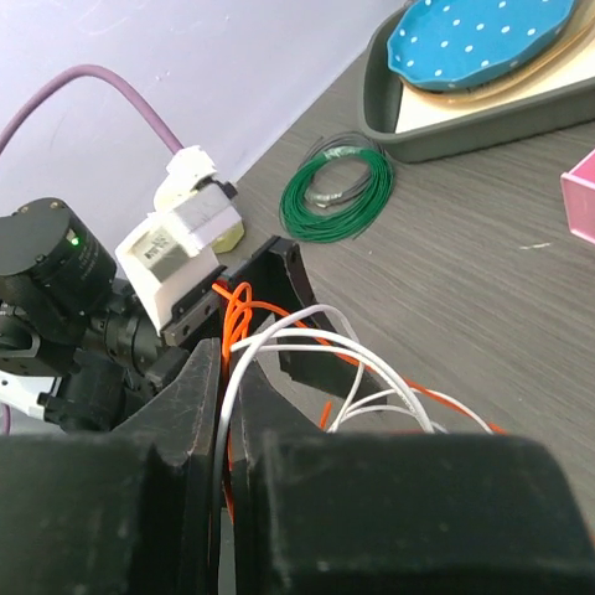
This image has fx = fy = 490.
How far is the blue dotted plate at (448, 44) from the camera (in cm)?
54.5
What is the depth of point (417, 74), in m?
0.549
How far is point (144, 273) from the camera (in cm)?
23.7
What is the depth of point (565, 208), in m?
0.437
